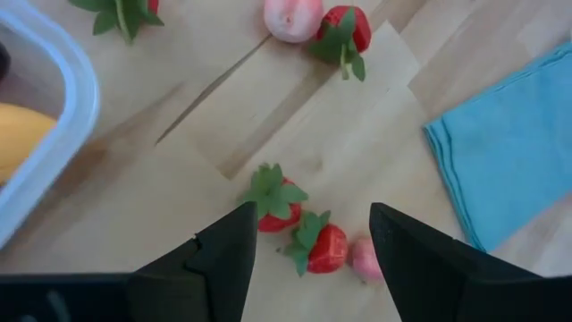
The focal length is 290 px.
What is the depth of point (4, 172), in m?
0.124
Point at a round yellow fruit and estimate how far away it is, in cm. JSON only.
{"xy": [27, 125], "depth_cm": 12.8}
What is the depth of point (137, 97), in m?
0.157
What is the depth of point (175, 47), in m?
0.161
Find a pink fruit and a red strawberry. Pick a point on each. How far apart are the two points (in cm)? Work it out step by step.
Pink fruit: at (292, 16), depth ~ 15.5 cm
Red strawberry: at (277, 195), depth ~ 15.5 cm
Offset in the image plane ~ 9.6 cm
Depth offset = 15.5 - 15.5 = 0.0 cm
Straight-line distance = sqrt(offset in the image plane**2 + depth offset**2) = sqrt(9.6**2 + 0.0**2) = 9.6 cm
